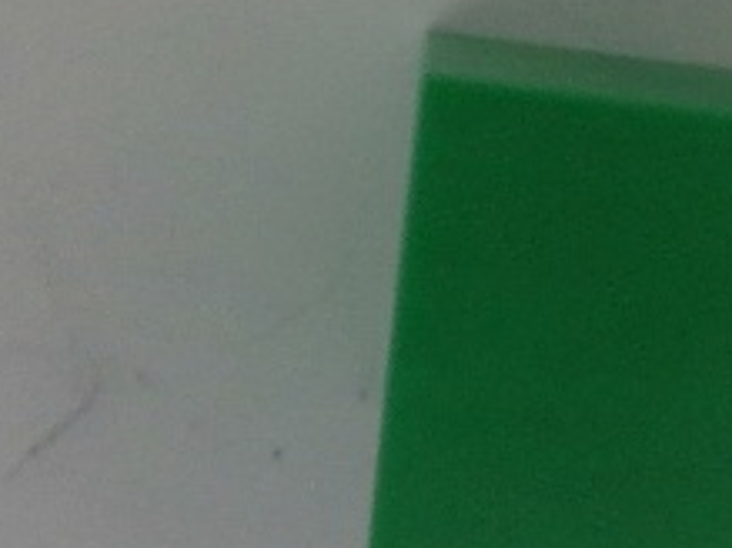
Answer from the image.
What depth does the camera see pixel (402, 118) at? Roughly is fine. Answer in a sentence.
The distance from the camera to pixel (402, 118) is 19 centimeters.
Tell me how far into the scene pixel (516, 31) sits, measured from the camera. Roughly is fine. Answer in a sentence.
The image puts pixel (516, 31) at a depth of 18 centimeters.
What's the distance from my viewpoint to pixel (155, 265)? Roughly is fine. Answer in a sentence.
Pixel (155, 265) has a depth from the camera of 19 centimeters.
closest to cam between pixel (25, 175) and pixel (583, 262)? Answer in a sentence.
Checking pixel (25, 175) against pixel (583, 262), the one with less depth is pixel (583, 262).
What's farther from the viewpoint: pixel (623, 502) or pixel (673, 65)? Answer in a sentence.
For pixel (623, 502) versus pixel (673, 65), the deeper object is pixel (673, 65).
Using depth, how far is pixel (402, 118) from pixel (673, 65)? Roughly is fine. Answer in a sentence.
Going straight from pixel (402, 118) to pixel (673, 65) covers 3 centimeters.
